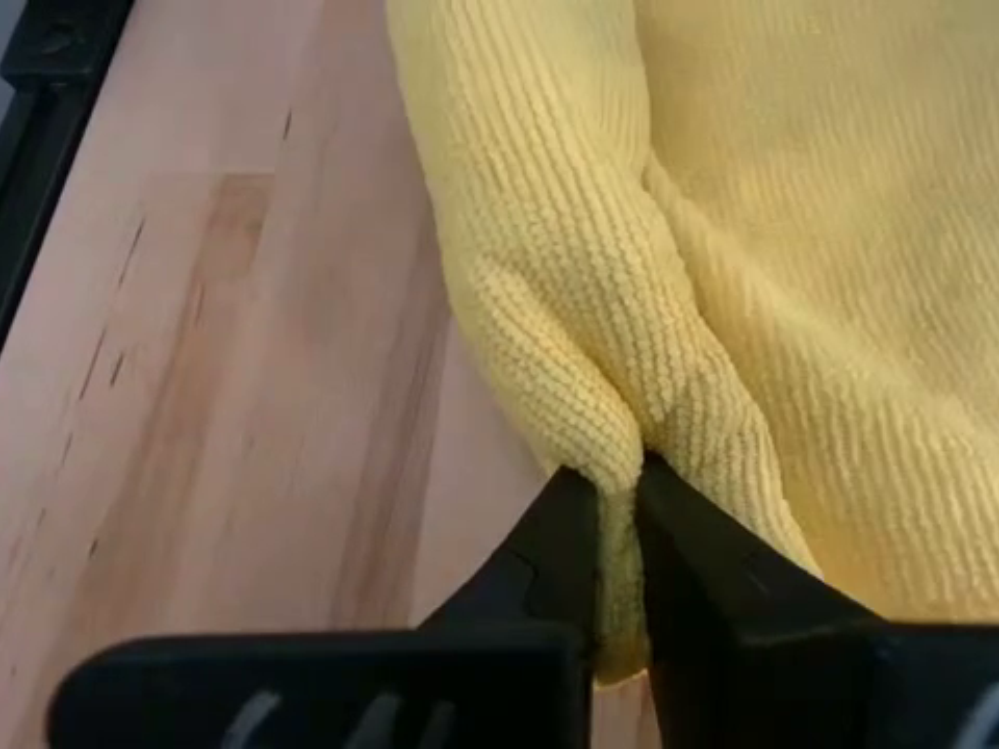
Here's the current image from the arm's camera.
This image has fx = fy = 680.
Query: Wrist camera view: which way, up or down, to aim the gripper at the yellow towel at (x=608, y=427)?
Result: Up.
